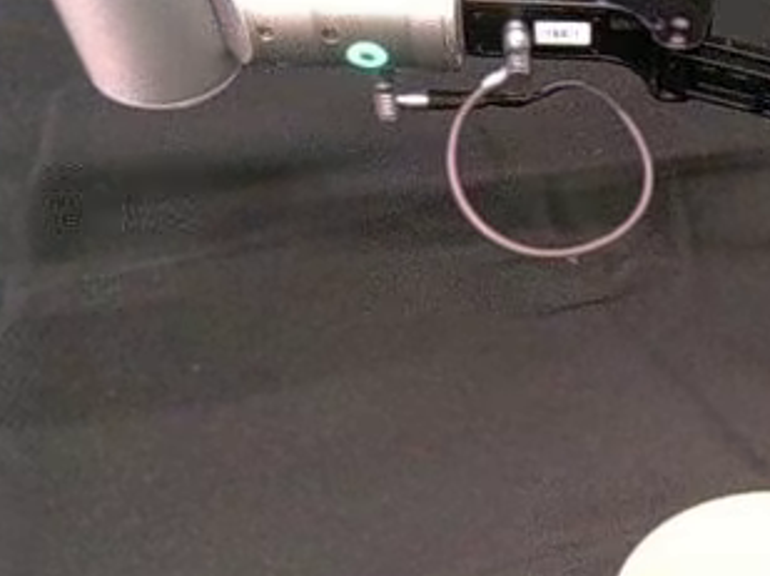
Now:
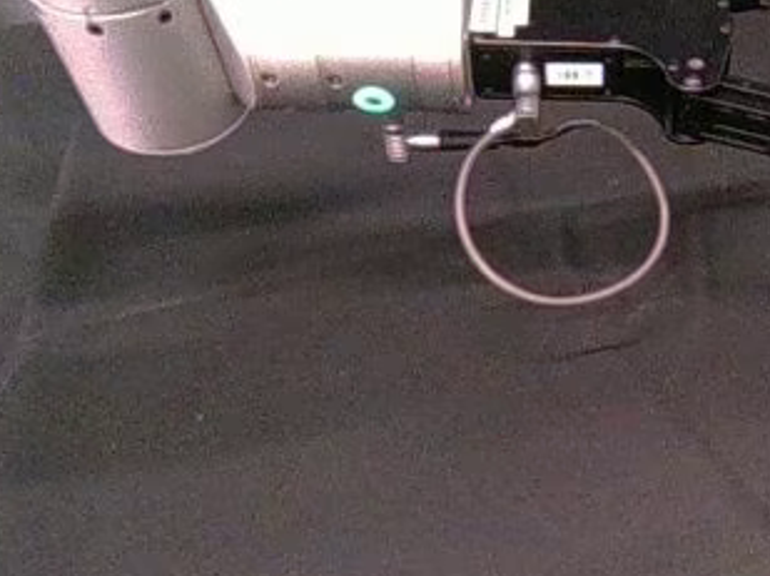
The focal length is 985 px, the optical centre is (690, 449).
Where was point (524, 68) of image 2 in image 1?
[514, 25]
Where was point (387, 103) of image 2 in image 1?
[380, 59]
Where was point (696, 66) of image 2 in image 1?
[680, 25]
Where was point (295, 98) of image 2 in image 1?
[289, 53]
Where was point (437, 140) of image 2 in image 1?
[426, 100]
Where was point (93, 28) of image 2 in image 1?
out of view
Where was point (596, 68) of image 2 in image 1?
[584, 27]
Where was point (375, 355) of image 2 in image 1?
[366, 309]
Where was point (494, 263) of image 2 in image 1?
[483, 217]
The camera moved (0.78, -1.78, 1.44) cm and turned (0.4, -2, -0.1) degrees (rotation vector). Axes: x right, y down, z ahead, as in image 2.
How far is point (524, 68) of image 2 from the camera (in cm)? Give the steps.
Same point in image 1: (514, 25)
Lens distortion: small
Corrected for the turn = (514, 25) rotated by (-0.4, 2, 0.1) degrees = (550, 35)
Shift in y = 35 - 68 = -33 px
Pixels from centre = 35 - 449 = -414 px
Depth = (focal length × move down - pixels from centre × move ahead) / shift = (985 × (-1.78) - (-414) × 1.44) / (-33) = (-1753.3 - (-596.16)) / (-33) = -1157.14 / (-33) = 35.1 cm
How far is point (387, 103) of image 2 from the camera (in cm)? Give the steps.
Same point in image 1: (380, 59)
Lens distortion: small
Corrected for the turn = (380, 59) rotated by (-0.4, 2, 0.1) degrees = (419, 70)
Shift in y = 70 - 103 = -33 px
Pixels from centre = 70 - 449 = -379 px
Depth = (focal length × move down - pixels from centre × move ahead) / shift = (985 × (-1.78) - (-379) × 1.44) / (-33) = (-1753.3 - (-545.76)) / (-33) = -1207.54 / (-33) = 36.6 cm
